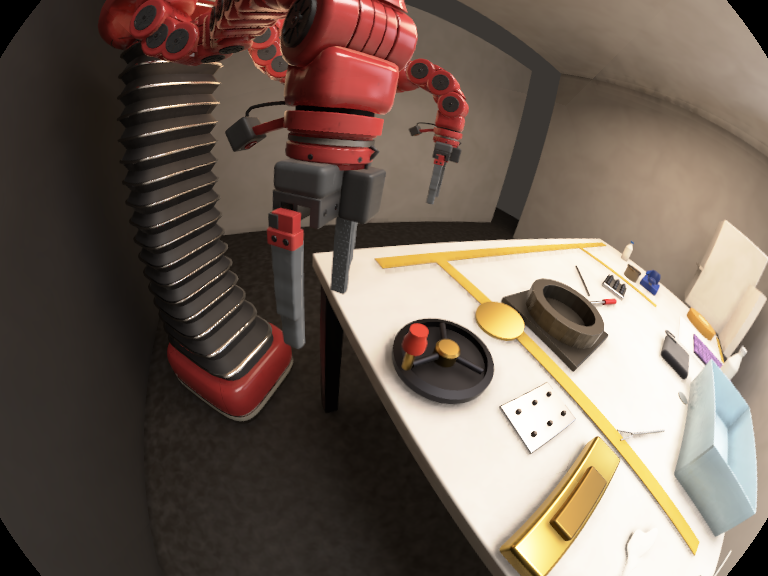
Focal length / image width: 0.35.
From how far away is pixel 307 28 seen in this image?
0.10 m

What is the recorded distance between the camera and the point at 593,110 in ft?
6.24

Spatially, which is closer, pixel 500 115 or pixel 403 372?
pixel 403 372

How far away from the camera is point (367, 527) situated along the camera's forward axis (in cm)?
69.1

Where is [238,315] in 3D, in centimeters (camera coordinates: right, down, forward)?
(-57.7, 10.9, 96.0)

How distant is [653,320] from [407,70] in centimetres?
130.7

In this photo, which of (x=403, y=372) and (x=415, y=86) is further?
(x=415, y=86)

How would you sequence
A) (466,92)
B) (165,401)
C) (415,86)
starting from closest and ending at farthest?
(415,86) → (165,401) → (466,92)

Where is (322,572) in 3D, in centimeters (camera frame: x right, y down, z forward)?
(-20.4, 94.5, 51.8)

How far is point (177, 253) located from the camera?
678 millimetres

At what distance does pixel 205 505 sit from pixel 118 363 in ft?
2.16

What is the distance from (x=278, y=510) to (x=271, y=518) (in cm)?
4.3

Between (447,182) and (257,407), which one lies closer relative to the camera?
(257,407)

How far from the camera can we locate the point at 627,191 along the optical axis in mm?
1860

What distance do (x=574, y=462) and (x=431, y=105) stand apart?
2.97 meters

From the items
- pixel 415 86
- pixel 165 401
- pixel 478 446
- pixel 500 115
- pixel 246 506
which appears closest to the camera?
pixel 478 446

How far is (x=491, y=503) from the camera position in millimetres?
254

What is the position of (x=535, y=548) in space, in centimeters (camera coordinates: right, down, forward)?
(17.6, 30.3, 17.1)

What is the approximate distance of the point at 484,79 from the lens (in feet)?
7.58

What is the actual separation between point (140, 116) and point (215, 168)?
1.74 m

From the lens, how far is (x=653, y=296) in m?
0.97

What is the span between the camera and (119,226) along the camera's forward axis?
2.645ft

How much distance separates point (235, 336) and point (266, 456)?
0.49m
